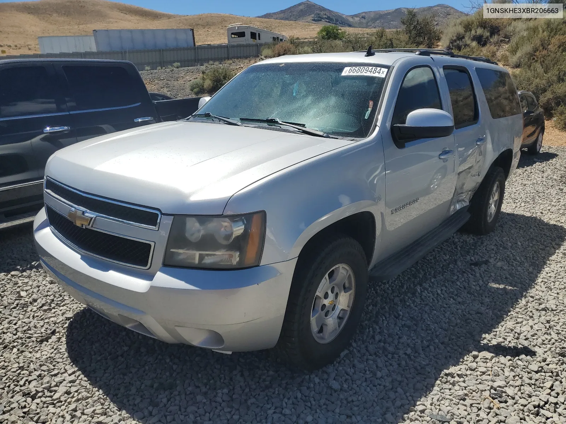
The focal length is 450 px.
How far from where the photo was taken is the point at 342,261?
2787 mm

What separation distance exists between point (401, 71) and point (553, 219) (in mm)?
3970

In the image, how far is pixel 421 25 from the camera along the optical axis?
78.3 feet

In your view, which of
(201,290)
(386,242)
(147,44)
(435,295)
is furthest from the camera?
(147,44)

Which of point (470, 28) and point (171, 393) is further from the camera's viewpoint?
point (470, 28)

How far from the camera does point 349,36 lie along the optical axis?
31.2 metres

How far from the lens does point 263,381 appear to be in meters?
2.86

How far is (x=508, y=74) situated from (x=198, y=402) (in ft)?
17.0

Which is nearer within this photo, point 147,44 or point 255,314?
point 255,314

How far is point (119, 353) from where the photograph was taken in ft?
10.1

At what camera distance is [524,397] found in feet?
9.08

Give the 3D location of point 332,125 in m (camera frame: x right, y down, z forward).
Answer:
(0.35, -0.62, 3.22)

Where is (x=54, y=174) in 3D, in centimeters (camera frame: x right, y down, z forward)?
(-147, -24, 291)

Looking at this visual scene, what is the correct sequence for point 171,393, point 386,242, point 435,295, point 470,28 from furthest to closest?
point 470,28, point 435,295, point 386,242, point 171,393

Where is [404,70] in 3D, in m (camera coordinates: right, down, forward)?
(0.95, -1.11, 3.54)

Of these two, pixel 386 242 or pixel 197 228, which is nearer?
pixel 197 228

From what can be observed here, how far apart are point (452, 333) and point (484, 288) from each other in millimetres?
934

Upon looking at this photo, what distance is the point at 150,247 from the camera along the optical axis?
2309mm

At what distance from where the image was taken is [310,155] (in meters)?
2.68

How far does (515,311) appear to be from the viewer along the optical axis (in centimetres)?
377

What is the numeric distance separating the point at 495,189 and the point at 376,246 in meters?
2.68

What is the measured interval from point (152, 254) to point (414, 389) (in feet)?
5.92

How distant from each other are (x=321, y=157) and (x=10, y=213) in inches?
144
